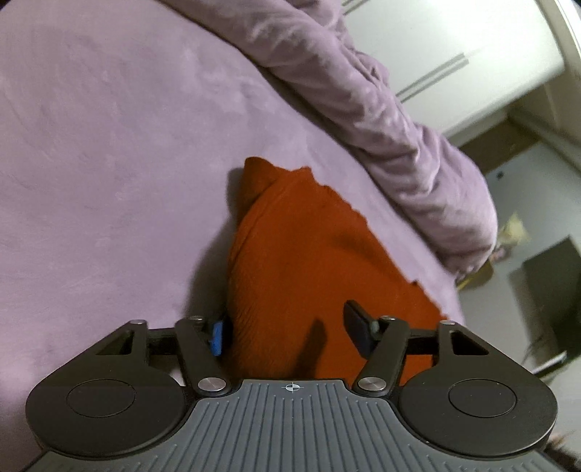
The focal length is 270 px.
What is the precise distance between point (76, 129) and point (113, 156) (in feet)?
0.113

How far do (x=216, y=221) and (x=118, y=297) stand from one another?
0.291ft

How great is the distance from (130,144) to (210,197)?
0.232 ft

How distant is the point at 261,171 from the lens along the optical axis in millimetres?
201

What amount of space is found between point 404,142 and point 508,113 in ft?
12.803

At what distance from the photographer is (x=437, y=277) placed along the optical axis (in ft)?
1.932

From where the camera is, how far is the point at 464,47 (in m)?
1.324

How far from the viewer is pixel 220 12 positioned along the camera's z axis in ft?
0.991

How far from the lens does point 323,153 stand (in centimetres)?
39.6

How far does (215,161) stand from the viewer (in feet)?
0.688

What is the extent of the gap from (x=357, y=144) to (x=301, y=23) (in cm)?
25.5

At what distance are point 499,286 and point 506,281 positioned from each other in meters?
0.074

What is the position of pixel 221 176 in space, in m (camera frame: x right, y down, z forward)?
(-0.056, -0.051, 0.207)

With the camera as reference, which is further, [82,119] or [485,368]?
[82,119]

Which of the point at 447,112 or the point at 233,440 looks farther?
the point at 447,112

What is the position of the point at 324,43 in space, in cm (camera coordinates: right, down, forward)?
(5.5, -33.2, 36.9)

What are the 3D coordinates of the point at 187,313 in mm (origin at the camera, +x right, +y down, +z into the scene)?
(-56, 39, 134)

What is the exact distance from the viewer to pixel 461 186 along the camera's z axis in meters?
0.593

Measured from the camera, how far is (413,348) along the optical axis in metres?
0.091

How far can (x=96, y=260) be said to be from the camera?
108 millimetres

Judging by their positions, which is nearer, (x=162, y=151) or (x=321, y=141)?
(x=162, y=151)

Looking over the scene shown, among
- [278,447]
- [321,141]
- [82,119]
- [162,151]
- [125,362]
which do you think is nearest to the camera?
[278,447]

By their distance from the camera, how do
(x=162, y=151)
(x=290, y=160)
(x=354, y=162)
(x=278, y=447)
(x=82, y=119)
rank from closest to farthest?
1. (x=278, y=447)
2. (x=82, y=119)
3. (x=162, y=151)
4. (x=290, y=160)
5. (x=354, y=162)
